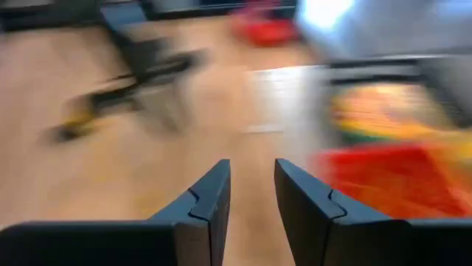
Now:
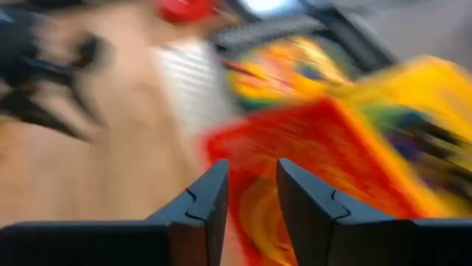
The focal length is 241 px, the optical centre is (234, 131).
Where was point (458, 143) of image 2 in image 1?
out of view
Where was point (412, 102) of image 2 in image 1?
out of view
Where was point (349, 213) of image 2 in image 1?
on the gripper
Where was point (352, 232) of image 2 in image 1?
on the gripper
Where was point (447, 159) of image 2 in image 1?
out of view
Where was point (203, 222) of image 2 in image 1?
on the gripper
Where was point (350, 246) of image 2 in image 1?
on the gripper
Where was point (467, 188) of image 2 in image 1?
out of view
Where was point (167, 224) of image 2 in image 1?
on the gripper
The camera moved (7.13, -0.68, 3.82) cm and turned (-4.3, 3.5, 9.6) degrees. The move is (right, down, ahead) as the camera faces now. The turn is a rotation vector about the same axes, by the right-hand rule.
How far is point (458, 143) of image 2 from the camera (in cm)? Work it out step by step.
Match in image 1: out of view, so can't triangulate
Depth ≈ 20.6 cm
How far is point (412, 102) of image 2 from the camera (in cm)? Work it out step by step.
Match in image 1: out of view, so can't triangulate
Depth ≈ 23.3 cm
